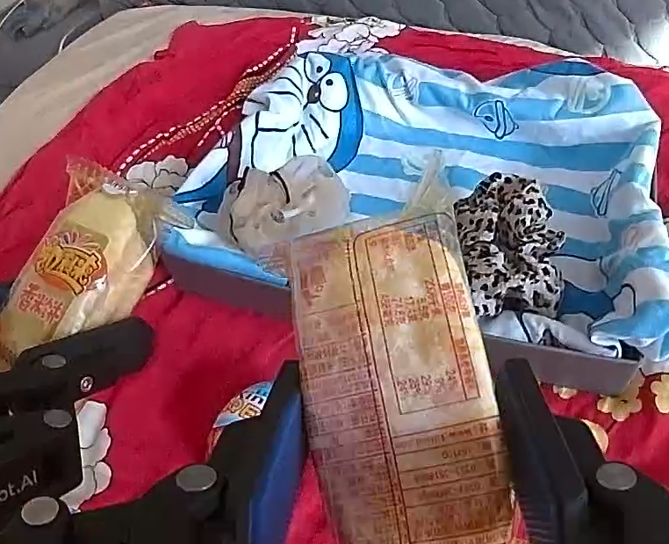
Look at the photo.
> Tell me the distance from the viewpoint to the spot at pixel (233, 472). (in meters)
Somewhere near 0.081 meters.
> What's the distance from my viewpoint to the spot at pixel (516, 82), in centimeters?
About 40.3 centimeters.
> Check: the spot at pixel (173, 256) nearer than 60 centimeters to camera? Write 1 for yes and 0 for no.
1
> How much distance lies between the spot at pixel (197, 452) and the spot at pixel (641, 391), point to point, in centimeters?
Somewhere around 24.5 centimeters.
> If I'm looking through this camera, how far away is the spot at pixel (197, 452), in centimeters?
Depth: 28.1 centimeters.
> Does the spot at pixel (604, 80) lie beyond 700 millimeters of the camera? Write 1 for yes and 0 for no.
0
